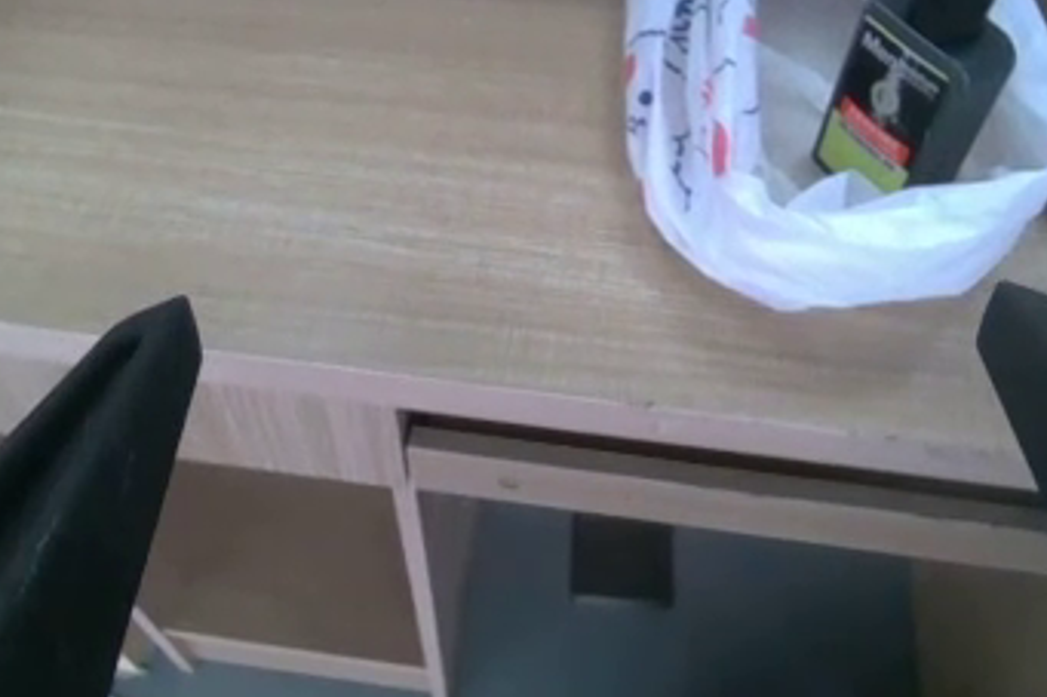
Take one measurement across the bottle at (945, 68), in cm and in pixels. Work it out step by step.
True size ≈ 6.6 cm
Endpoints: (858, 30), (998, 92)
Size in the image = sqrt((998 - 858)^2 + (92 - 30)^2) = 153 px
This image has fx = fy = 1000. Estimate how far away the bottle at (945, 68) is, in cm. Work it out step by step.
Distance = focal length * true size / size in the image = 1000 * 6.6 / 153 = 43.1 cm
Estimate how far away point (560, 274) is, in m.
0.484
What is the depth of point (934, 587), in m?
1.071
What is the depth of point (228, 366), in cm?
46.4
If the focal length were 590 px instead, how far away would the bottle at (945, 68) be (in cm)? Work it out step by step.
Distance = focal length * true size / size in the image = 590 * 6.6 / 153 = 25.5 cm
